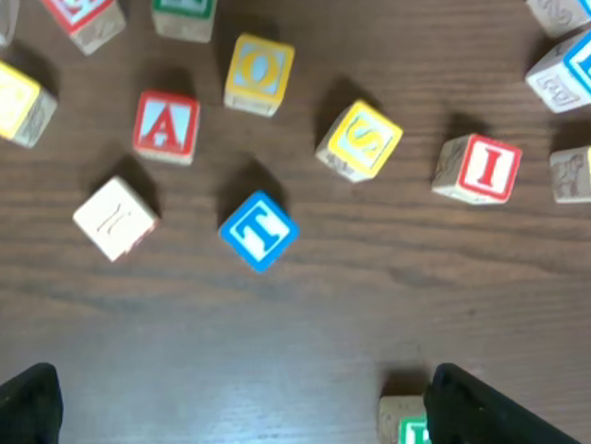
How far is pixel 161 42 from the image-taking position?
256mm

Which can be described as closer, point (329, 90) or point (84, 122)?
point (84, 122)

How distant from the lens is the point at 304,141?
271 mm

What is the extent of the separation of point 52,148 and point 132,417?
0.512 feet

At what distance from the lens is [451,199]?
0.946 ft

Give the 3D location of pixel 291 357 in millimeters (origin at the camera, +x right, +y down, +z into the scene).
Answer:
(-3, 78, 271)

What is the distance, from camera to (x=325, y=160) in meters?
0.268

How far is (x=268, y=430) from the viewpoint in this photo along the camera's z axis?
269 mm

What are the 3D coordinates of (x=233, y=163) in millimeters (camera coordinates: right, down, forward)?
(-35, -33, 264)

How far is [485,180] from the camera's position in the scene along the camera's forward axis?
0.851 feet

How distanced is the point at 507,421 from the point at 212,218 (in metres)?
0.206

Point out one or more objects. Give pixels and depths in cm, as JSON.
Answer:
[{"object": "cube", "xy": [165, 125], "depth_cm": 22.8}]

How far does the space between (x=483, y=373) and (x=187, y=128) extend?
22.3cm

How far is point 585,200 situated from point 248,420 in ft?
0.736

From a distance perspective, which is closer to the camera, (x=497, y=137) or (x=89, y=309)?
(x=89, y=309)

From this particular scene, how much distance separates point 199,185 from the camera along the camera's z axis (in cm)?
26.0

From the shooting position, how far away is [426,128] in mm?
285

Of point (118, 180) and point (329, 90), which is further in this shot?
point (329, 90)
